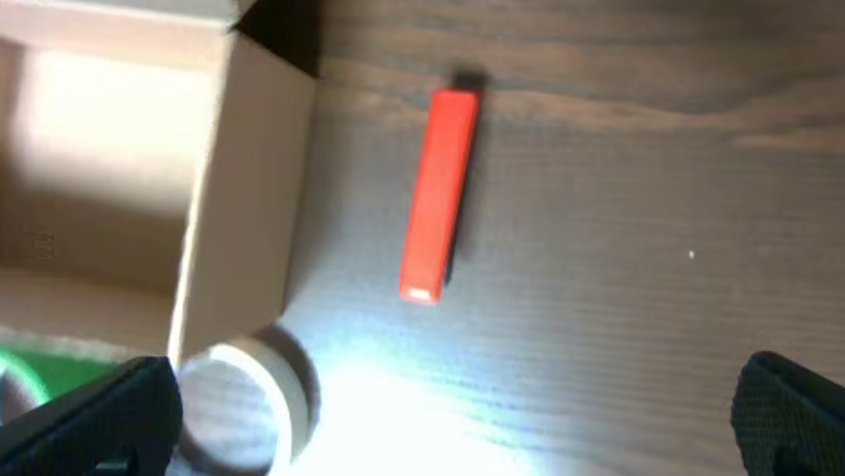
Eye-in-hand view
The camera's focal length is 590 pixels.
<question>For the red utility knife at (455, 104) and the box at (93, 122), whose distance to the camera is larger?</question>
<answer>box</answer>
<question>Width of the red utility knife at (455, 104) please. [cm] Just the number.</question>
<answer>2.1</answer>
